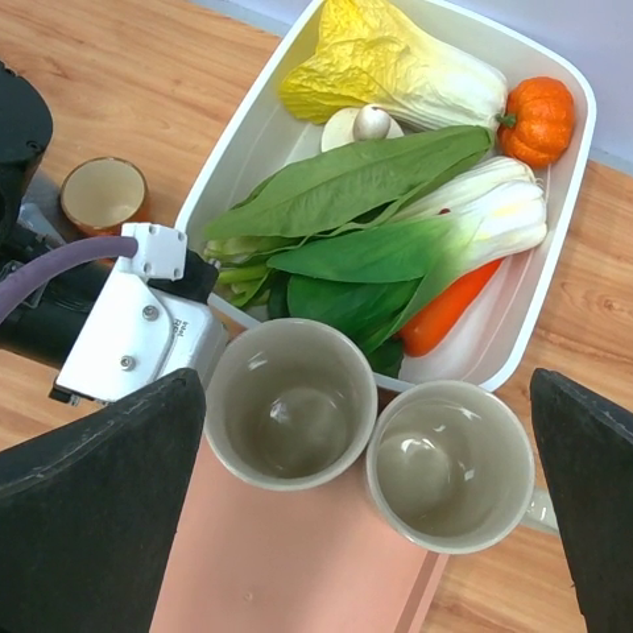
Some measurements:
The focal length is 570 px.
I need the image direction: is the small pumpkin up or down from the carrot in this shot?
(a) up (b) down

(a)

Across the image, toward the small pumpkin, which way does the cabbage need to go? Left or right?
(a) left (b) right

(b)

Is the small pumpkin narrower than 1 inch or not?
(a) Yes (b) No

(b)

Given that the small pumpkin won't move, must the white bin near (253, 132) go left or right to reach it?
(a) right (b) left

(a)

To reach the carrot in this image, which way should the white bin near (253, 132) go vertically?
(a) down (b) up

(a)

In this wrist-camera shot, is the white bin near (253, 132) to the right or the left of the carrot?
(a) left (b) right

(a)

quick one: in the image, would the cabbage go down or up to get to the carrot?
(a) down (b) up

(a)

